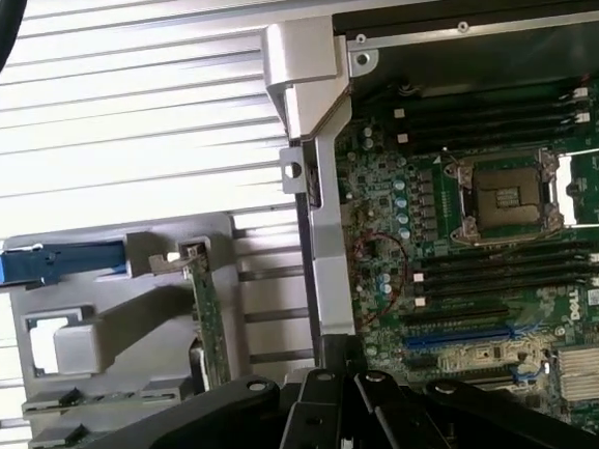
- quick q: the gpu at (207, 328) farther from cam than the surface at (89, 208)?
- No
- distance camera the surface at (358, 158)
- 35.0cm
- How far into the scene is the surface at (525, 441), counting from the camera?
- 8.2cm
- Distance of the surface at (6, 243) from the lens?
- 39.0cm
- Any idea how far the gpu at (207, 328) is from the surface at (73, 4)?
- 32.1cm
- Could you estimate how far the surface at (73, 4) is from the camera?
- 38.2cm
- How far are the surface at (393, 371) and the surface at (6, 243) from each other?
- 38.0cm
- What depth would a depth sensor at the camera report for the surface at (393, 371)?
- 35.2cm
